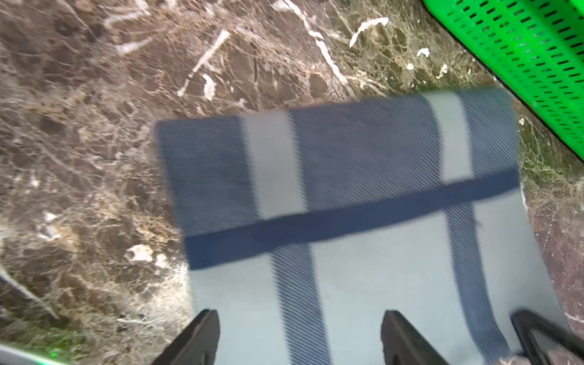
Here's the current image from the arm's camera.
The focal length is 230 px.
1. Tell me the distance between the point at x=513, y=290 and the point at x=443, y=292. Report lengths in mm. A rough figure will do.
87
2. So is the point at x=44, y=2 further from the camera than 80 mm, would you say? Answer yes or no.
Yes.
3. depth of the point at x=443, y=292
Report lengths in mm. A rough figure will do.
205
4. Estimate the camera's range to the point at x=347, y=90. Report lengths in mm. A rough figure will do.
191
